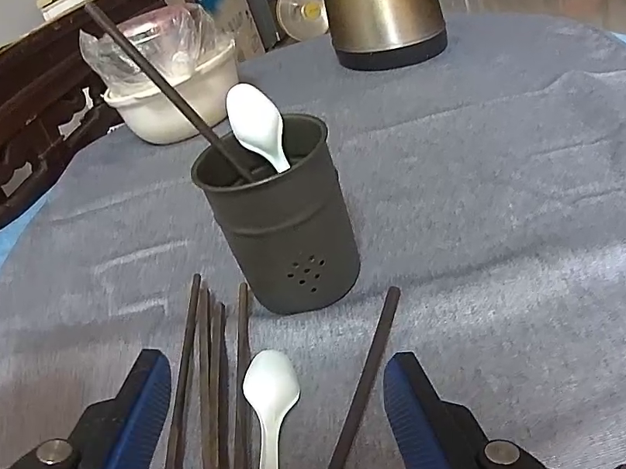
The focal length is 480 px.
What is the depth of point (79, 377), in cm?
30.5
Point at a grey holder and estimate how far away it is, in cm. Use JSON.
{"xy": [288, 234], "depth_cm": 25.4}
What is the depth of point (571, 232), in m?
0.27
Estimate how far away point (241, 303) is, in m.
0.31
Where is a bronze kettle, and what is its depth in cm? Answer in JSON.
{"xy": [383, 10], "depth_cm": 51.5}
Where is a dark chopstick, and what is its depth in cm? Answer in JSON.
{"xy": [353, 419], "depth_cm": 22.3}
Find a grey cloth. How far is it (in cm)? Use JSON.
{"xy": [620, 273], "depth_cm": 22.7}
